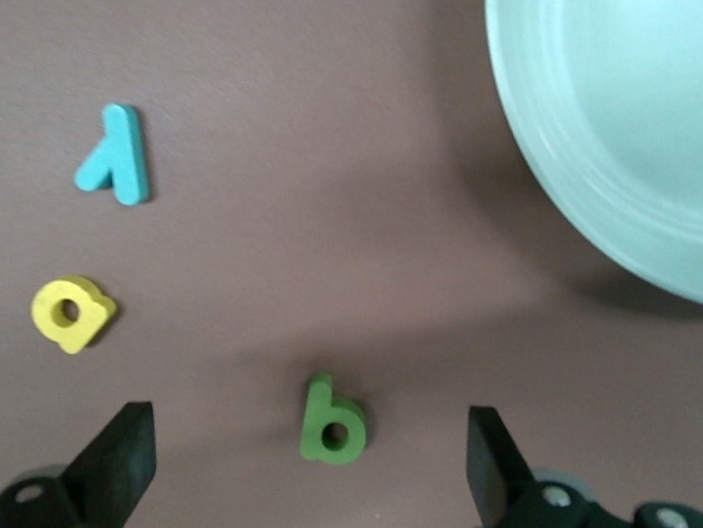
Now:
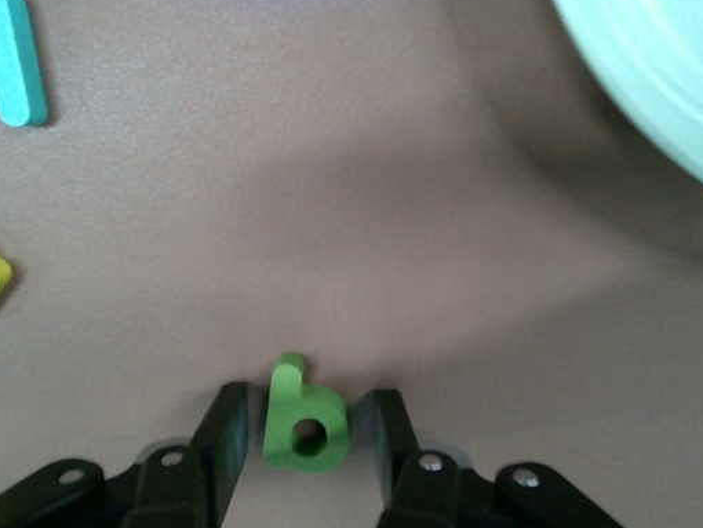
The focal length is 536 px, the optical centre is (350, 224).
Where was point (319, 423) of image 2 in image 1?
[343, 426]
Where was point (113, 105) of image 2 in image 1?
[196, 188]
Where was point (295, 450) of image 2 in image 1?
[324, 445]
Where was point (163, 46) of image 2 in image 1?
[233, 146]
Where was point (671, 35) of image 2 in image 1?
[599, 146]
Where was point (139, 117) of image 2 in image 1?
[215, 197]
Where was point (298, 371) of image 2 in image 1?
[329, 387]
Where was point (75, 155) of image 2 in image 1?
[167, 223]
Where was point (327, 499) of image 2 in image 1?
[348, 484]
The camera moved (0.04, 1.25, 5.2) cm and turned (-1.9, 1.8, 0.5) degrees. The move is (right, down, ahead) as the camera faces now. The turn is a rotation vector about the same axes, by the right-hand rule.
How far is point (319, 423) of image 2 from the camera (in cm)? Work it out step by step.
In image 1: (343, 426)
Lens distortion: small
Corrected for the turn = (343, 426) rotated by (1.9, -1.8, -0.5) degrees = (328, 406)
Shift in y = 406 - 423 = -17 px
Pixels from centre = 406 - 224 = 182 px
Depth = (focal length * move down - pixels from centre * move ahead) / shift = (536 * 1.25 - 182 * 5.2) / (-17) = (670 - 946.4) / (-17) = -276.4 / (-17) = 16.3 cm
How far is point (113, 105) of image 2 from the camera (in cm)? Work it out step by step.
In image 1: (196, 188)
Lens distortion: small
Corrected for the turn = (196, 188) rotated by (1.9, -1.8, -0.5) degrees = (177, 171)
Shift in y = 171 - 105 = 66 px
Pixels from centre = 171 - 224 = -53 px
Depth = (focal length * move down - pixels from centre * move ahead) / shift = (536 * 1.25 - (-53) * 5.2) / 66 = (670 - (-275.6)) / 66 = 945.6 / 66 = 14.3 cm
